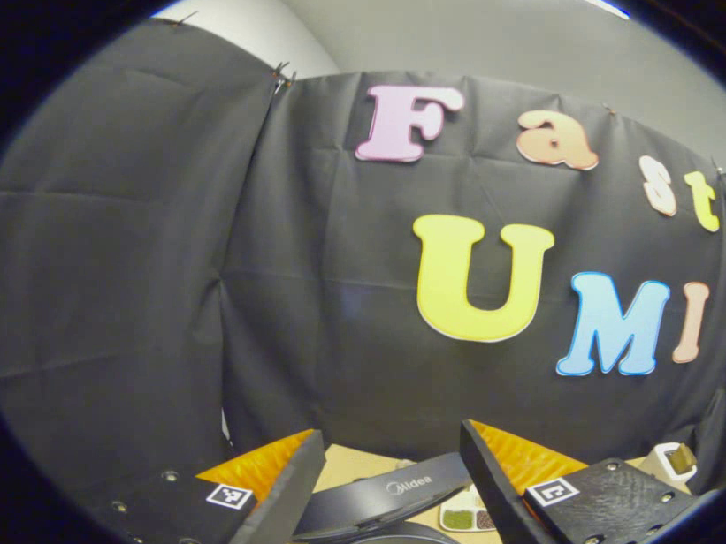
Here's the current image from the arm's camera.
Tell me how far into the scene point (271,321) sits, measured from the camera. 75.1 cm.
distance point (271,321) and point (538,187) 84.3 cm.
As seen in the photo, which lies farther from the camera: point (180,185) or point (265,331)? Point (265,331).
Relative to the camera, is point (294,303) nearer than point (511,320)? No.
